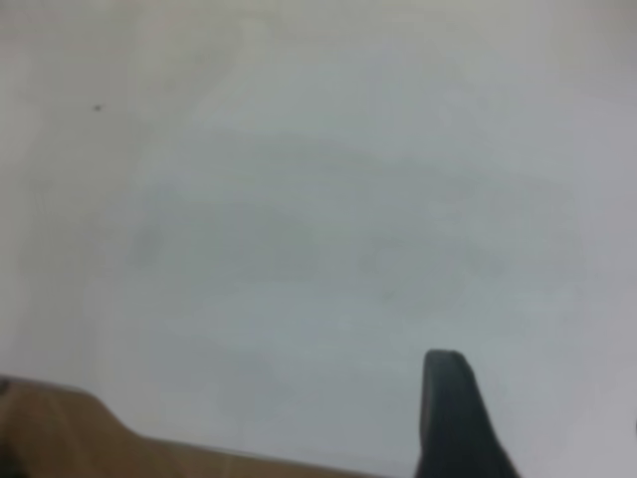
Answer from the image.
The distance from the camera to the surface at [256, 183] is 51.9 centimeters.
The distance between the lens and the surface at [18, 144] is 53.0 centimeters.
Seen from the camera, the surface at [111, 267] lies at a depth of 48.1 centimeters.
Of the two, the surface at [328, 27] and the surface at [598, 351], the farther is the surface at [328, 27].
